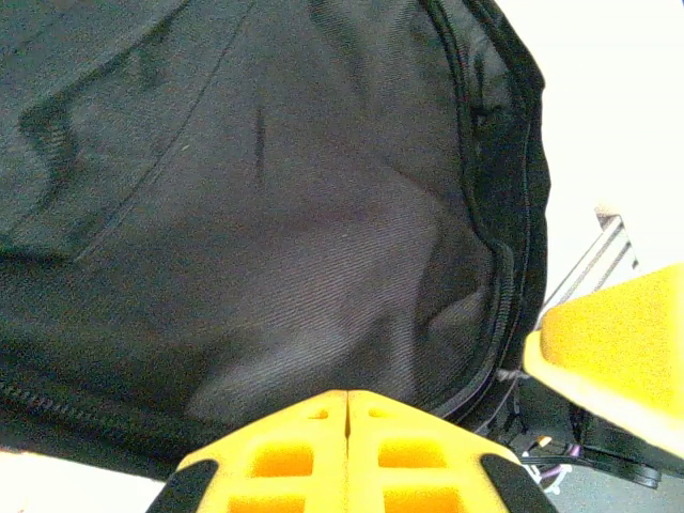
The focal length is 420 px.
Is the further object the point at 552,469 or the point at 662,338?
the point at 552,469

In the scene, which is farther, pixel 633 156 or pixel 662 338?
pixel 633 156

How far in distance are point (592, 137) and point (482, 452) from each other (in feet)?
1.957

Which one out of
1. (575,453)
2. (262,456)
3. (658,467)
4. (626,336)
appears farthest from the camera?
(575,453)

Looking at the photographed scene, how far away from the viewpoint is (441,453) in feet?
0.223

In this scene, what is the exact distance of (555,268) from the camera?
1.541 ft

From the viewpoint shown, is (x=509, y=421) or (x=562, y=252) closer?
(x=509, y=421)

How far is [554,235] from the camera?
0.474 m

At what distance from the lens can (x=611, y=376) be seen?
96 mm

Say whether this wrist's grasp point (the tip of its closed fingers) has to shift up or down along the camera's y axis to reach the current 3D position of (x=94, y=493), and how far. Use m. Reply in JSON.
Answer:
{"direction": "down", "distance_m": 0.091}

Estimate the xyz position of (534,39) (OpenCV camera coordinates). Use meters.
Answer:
(0.238, -0.267, 0.517)

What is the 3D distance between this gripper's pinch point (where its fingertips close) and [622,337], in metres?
0.065

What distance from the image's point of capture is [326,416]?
8.1cm

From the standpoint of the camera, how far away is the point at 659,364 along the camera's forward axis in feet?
0.285

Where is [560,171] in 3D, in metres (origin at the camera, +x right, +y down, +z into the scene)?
(0.258, -0.098, 0.495)

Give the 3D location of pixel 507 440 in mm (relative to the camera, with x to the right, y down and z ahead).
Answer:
(150, 171, 382)

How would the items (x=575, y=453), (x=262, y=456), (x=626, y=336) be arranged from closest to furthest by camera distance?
(x=262, y=456) → (x=626, y=336) → (x=575, y=453)

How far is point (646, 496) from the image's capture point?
1.759 feet

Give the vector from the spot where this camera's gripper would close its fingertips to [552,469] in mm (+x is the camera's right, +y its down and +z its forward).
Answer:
(215, 189, 338)

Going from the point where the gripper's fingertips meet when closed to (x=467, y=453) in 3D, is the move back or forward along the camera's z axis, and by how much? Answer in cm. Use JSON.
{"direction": "back", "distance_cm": 2.9}

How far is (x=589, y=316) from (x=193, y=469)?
0.096 m

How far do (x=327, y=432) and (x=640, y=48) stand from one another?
577 mm

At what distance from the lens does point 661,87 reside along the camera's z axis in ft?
1.538

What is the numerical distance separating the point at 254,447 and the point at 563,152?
0.538 meters

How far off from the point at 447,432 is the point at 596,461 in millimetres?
325

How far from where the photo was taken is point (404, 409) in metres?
0.081
